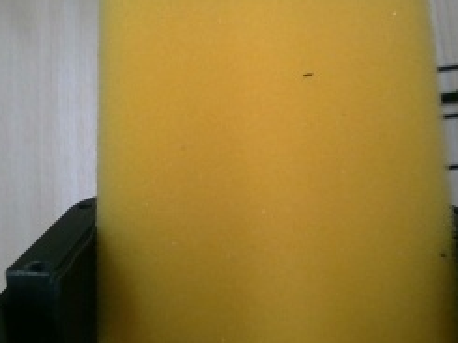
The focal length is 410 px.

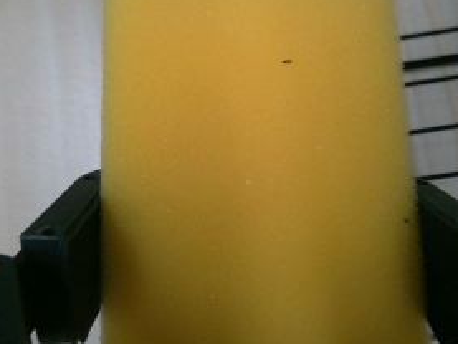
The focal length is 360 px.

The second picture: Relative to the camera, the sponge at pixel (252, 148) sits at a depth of 2.6 inches.
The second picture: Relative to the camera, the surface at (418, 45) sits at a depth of 6.8 inches.
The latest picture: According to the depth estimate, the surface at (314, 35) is 2.7 inches from the camera.
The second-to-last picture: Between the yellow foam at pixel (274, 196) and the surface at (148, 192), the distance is 0.8 inches.
